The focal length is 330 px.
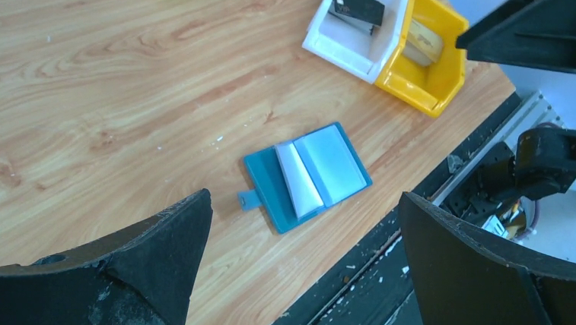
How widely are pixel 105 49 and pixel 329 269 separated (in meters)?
0.380

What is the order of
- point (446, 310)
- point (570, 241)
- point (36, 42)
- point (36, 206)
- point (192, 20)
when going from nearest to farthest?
point (446, 310) < point (36, 206) < point (36, 42) < point (192, 20) < point (570, 241)

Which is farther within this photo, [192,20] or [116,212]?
[192,20]

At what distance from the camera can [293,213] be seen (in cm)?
40.0

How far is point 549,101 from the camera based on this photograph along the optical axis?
0.667 meters

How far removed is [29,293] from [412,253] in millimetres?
117

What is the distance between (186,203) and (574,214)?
2.467ft

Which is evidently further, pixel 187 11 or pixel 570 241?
pixel 570 241

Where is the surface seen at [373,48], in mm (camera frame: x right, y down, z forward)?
(138, -184, 523)

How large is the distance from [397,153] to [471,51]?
0.254 meters

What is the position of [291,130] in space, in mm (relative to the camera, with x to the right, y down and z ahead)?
(6, -43, 449)

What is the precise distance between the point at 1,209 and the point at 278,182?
27.2 cm

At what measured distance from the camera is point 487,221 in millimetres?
512

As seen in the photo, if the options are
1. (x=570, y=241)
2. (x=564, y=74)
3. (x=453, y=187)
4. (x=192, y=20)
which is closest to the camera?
(x=192, y=20)

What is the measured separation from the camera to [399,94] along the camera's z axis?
49.5cm

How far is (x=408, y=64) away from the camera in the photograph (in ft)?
1.843

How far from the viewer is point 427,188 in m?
0.508

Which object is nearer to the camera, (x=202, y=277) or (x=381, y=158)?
(x=202, y=277)

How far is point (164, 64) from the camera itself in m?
0.421

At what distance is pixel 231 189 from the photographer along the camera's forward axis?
0.399 m

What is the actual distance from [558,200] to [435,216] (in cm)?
66.5

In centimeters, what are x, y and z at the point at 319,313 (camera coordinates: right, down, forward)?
(3.8, 18.0, 39.1)

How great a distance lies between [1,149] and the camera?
0.339 metres
